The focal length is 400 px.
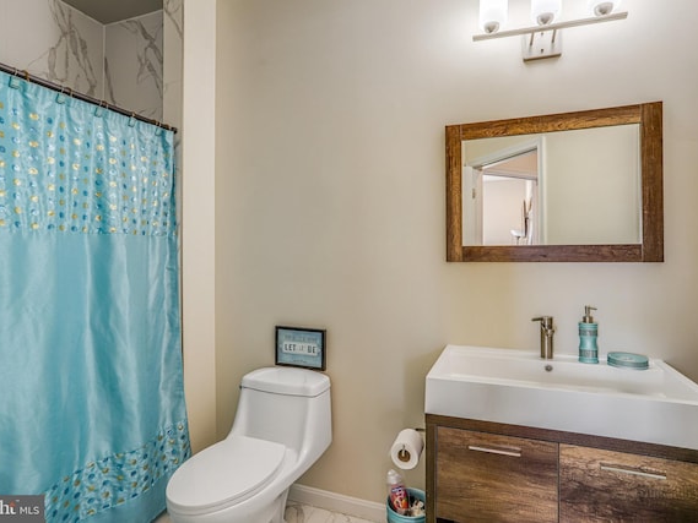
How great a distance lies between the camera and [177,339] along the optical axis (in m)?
1.94

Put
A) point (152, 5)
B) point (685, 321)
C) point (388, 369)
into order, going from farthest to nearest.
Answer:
1. point (152, 5)
2. point (388, 369)
3. point (685, 321)

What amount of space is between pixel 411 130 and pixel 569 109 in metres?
0.63

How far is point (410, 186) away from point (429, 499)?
122 centimetres

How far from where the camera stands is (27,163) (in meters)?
1.36

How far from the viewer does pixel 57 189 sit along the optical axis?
4.76 ft

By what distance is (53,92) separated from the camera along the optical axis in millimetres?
1431

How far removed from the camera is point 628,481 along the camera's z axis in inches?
44.5

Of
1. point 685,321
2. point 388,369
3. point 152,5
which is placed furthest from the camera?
point 152,5

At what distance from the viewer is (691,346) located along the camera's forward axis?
1.41m

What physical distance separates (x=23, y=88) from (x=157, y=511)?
1815 mm

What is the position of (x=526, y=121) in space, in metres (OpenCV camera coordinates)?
(0.71, -0.56, 1.58)

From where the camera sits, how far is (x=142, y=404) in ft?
5.77

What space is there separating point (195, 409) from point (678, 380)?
207 centimetres

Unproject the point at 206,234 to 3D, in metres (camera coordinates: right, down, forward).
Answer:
(-0.77, -0.15, 2.15)

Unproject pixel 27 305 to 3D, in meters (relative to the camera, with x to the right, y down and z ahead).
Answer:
(-1.09, 0.15, 1.36)

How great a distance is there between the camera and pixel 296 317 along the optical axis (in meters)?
2.00

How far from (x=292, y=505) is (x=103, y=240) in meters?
1.52

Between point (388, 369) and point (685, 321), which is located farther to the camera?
point (388, 369)

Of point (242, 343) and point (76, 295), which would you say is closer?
point (76, 295)

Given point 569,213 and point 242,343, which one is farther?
point 242,343

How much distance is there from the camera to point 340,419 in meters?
1.91

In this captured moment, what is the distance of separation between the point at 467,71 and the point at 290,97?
86 centimetres
